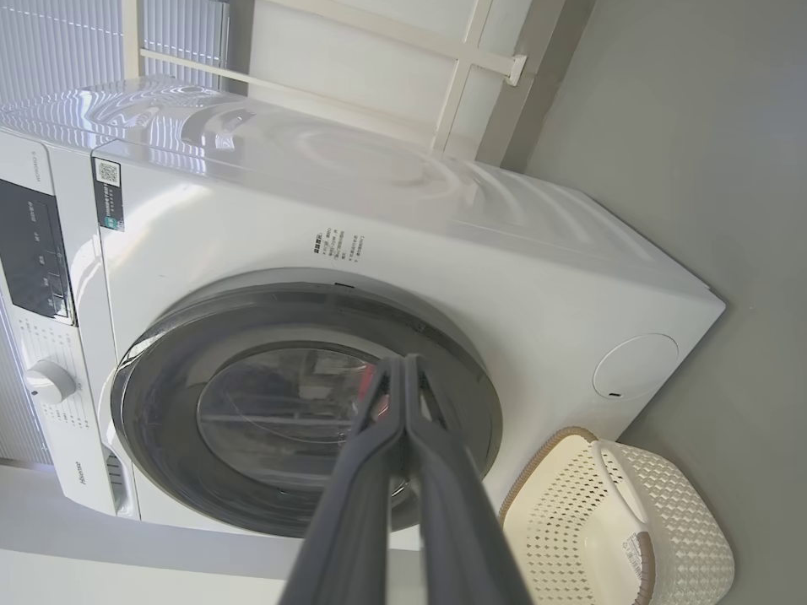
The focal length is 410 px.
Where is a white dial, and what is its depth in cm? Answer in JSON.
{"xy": [50, 380], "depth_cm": 45.8}
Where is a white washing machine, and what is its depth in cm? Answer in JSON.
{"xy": [442, 243], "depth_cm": 37.7}
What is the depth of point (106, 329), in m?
0.43
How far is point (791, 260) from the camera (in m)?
0.40
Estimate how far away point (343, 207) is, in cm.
36.3
